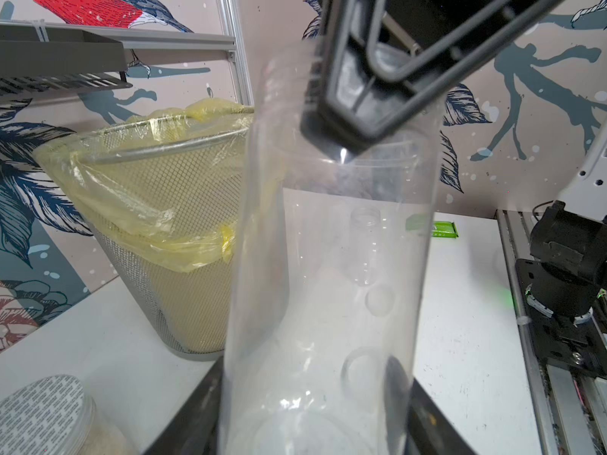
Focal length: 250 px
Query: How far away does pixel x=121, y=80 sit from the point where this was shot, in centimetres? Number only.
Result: 41.8
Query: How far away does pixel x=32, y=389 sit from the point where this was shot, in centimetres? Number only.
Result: 22.1
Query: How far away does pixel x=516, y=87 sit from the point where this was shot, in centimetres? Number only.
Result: 49.2
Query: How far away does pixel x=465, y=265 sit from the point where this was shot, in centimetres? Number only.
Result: 47.3
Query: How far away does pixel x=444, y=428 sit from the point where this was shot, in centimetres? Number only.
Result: 6.3
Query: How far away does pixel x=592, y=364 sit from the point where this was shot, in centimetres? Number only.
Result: 29.9
